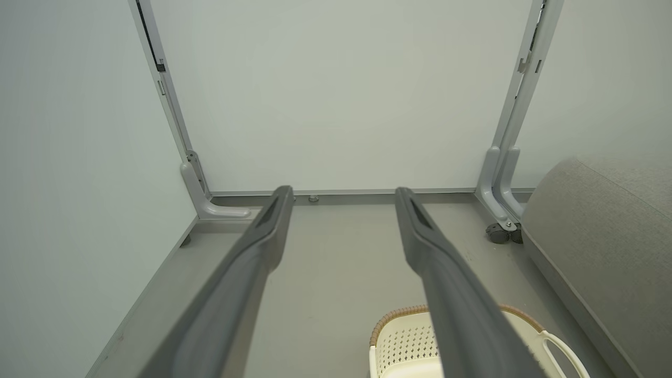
Input: How far from the camera would you say the point at column 90, row 351 is?
A: 33.4 inches B: 16.5 inches C: 8.1 inches D: 4.0 inches
Output: B: 16.5 inches
Input: How far is the point at column 90, row 351 to the point at column 60, row 30?
A: 12.8 inches B: 35.0 inches C: 21.2 inches
Output: C: 21.2 inches
Input: Is the point at column 363, row 365 more remote from the camera than the point at column 524, row 45?
A: No B: Yes
Output: A: No
Input: what is distance of the point at column 246, row 131 to the camera
A: 49.4 inches B: 30.8 inches
Output: B: 30.8 inches
Input: Estimate the true distance between the point at column 363, row 365 and the point at column 524, row 45.
A: 34.8 inches B: 54.2 inches
Output: A: 34.8 inches
